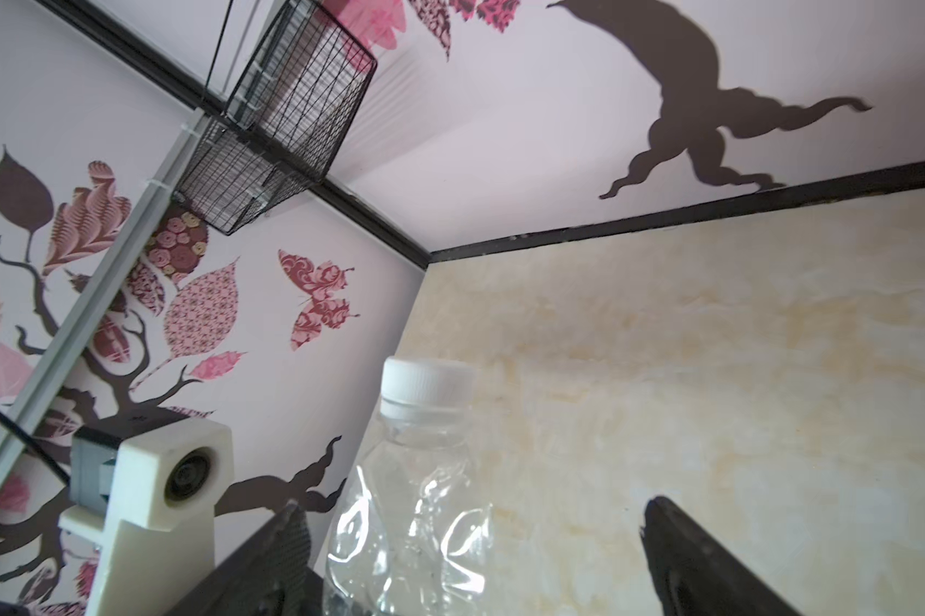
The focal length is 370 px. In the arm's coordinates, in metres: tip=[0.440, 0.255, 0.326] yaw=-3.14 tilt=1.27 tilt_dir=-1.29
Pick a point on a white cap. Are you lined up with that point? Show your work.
White cap: pixel (411, 373)
Going straight down, the gripper lands at: (747, 594)
Gap right in the image: about -0.012 m
Gap up in the image: about 0.039 m
Image right, in the arm's axes = (cos(yaw), sin(yaw)) = (cos(-3.14), sin(-3.14)) = (-1.000, -0.002)
Image up, in the arm's axes = (-sin(yaw), cos(yaw)) = (0.002, -1.000)
Move = gap right * image right + gap up * image up = -0.012 * (-1.000, -0.002) + 0.039 * (0.002, -1.000) = (0.012, -0.039) m
New position = tip + move = (0.440, 0.255) + (0.012, -0.039) = (0.452, 0.216) m
Distance to move = sqrt(0.012^2 + (-0.039)^2) = 0.041 m
Lined up (within 0.02 m)? 0.041 >= 0.02, so no
